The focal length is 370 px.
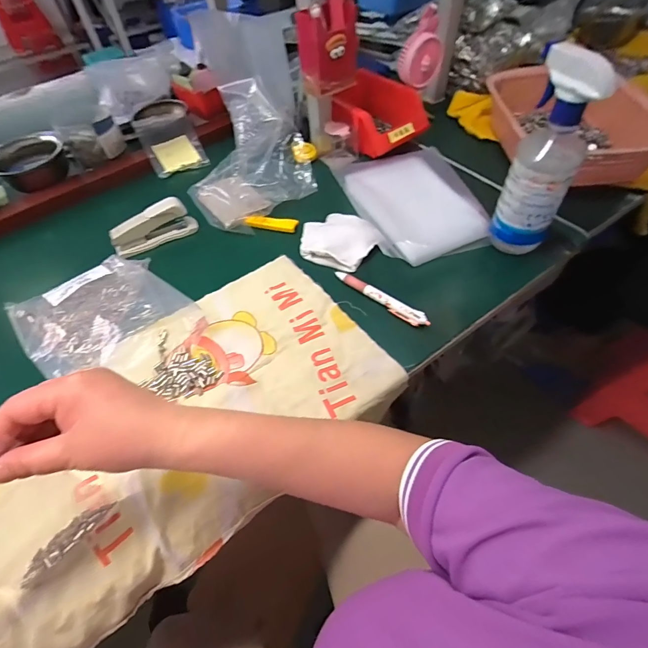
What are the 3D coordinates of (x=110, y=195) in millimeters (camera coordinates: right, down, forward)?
(-420, -253, 723)

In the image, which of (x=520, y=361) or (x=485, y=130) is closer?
(x=485, y=130)

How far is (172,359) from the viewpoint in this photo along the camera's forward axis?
44.6 centimetres

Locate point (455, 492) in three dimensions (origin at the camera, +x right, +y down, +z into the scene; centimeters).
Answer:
(9.0, 11.5, 25.3)

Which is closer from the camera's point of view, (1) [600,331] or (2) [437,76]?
(2) [437,76]

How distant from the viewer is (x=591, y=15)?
1.00m

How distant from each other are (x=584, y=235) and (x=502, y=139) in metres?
0.23

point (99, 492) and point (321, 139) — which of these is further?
point (321, 139)

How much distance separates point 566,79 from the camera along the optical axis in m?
0.37

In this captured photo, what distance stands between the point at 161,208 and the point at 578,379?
113.7 cm

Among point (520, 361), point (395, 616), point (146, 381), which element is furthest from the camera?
point (520, 361)

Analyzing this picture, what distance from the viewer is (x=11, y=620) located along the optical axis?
0.996 feet

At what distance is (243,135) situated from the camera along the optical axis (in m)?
0.69

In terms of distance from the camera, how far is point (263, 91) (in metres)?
0.65

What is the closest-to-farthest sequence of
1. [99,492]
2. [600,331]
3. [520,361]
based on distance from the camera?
[99,492] < [600,331] < [520,361]

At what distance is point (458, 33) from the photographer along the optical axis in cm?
72.5

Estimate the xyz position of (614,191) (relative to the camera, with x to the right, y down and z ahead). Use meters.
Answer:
(0.475, -0.217, 0.612)

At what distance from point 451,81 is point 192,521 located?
912 millimetres

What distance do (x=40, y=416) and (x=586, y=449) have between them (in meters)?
1.33

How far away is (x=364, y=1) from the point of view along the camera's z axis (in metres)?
1.19

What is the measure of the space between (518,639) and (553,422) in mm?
1186

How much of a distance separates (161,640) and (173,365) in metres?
0.45

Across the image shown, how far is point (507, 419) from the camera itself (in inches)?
50.72
